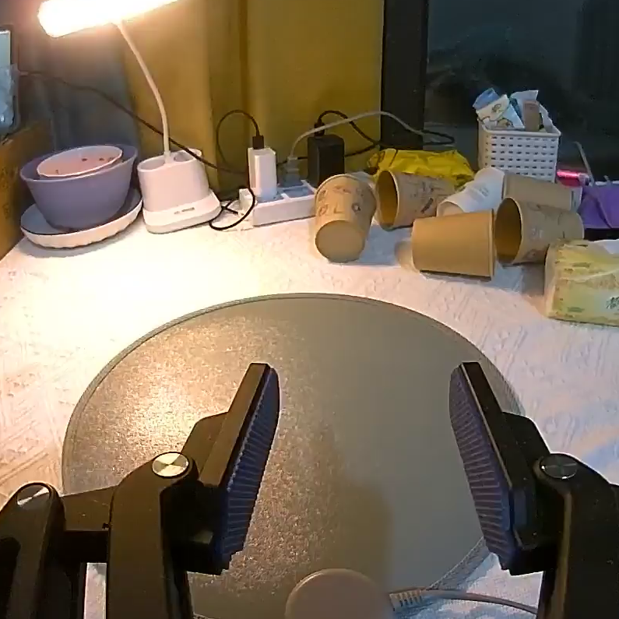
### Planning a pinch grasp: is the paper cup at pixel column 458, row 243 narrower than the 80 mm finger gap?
Yep

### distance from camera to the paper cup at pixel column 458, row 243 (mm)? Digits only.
453

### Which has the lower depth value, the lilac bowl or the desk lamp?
lilac bowl

